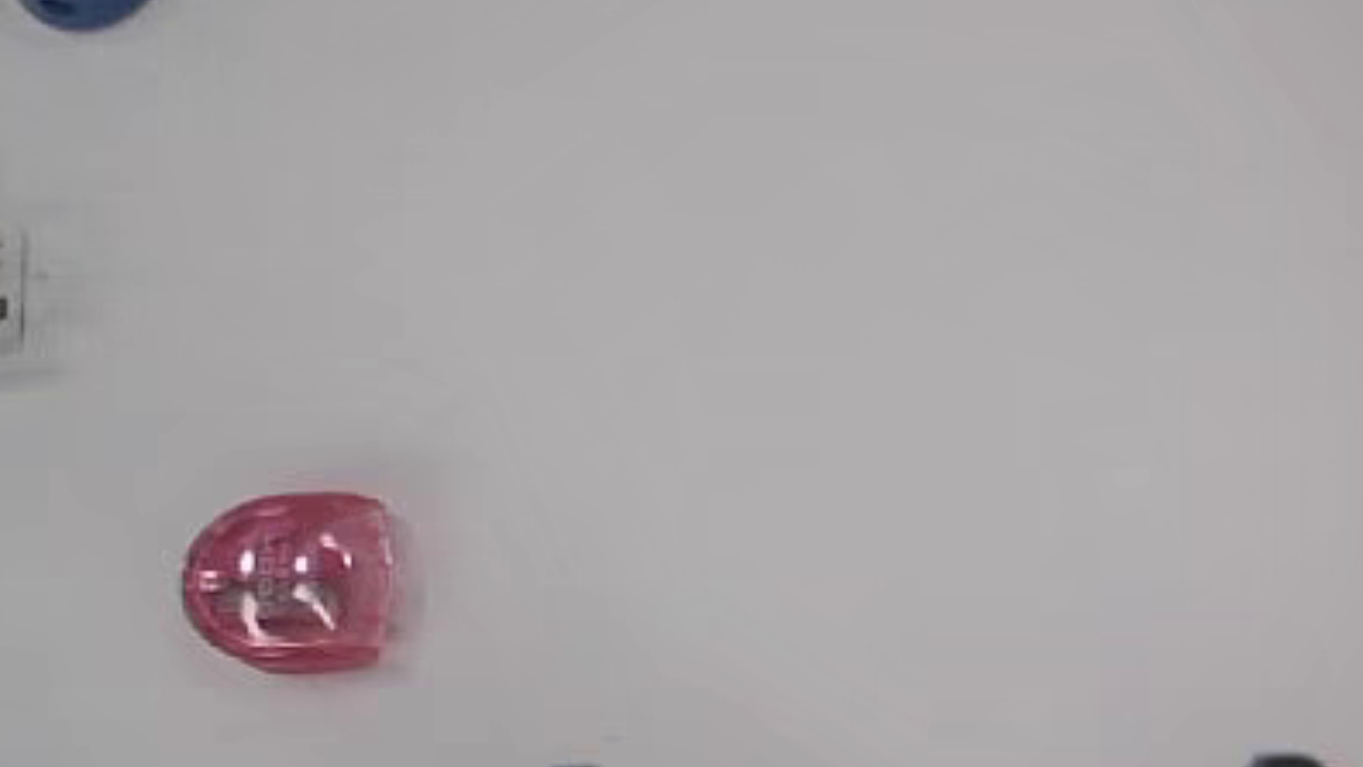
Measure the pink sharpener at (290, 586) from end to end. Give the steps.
True span ≈ 3.8 cm
Endpoints: (290, 493), (290, 672)
Span in the image = 672 - 493 = 179 px
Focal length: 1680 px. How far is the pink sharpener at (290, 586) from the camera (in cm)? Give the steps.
Distance = focal length * true span / span in the image = 1680 * 3.8 / 179 = 35.7 cm
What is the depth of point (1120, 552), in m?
0.388
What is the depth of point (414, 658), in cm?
36.9
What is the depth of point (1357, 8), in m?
0.431
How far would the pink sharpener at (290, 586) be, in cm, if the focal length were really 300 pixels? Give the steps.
Distance = focal length * true span / span in the image = 300 * 3.8 / 179 = 6.4 cm
